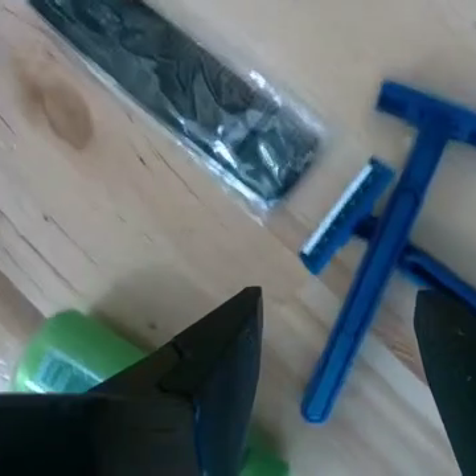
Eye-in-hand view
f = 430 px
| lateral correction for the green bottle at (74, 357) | left |
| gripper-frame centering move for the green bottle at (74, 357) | left 8.3 cm, down 2.6 cm |
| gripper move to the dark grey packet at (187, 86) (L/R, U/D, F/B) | left 4.9 cm, up 5.5 cm, forward 5.5 cm |
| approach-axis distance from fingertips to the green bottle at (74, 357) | 1.8 cm |
